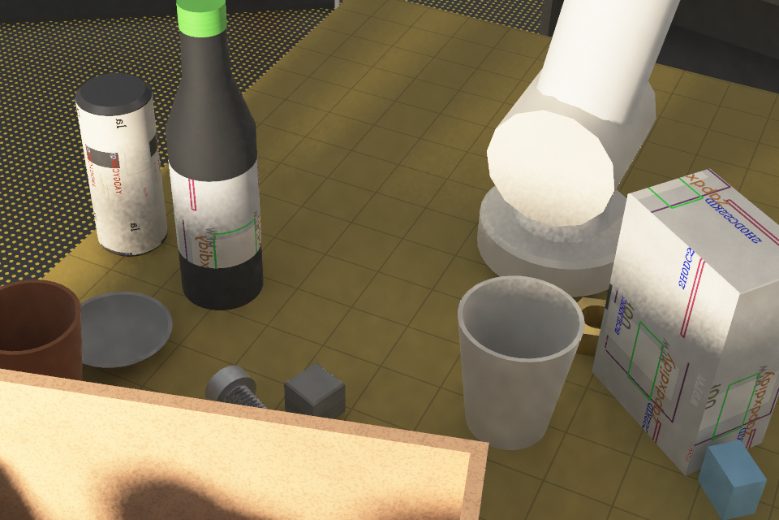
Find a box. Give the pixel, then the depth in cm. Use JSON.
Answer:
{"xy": [693, 317], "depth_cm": 68.5}

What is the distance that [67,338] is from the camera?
700 mm

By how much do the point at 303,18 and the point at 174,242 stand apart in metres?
1.77

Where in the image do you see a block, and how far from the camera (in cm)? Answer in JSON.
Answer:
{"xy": [315, 393], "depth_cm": 74.6}

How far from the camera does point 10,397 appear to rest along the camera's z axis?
0.56m

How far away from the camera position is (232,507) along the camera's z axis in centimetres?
58.3

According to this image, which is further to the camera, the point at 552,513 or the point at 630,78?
the point at 630,78

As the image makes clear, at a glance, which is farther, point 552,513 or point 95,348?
point 95,348

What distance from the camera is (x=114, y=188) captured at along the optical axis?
841 mm

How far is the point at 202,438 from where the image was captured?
1.814ft

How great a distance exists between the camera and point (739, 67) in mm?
2016

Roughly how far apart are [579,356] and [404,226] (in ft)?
0.62

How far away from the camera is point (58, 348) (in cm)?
69.7

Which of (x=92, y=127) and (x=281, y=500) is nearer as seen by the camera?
(x=281, y=500)

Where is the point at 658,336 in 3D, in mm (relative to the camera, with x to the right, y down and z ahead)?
(167, 48, 723)

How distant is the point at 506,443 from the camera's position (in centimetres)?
74.7

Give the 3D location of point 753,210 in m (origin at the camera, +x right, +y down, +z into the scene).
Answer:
(0.219, -0.029, 0.700)

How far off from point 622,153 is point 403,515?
34.3 centimetres

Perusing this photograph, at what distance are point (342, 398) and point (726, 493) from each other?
0.809 ft
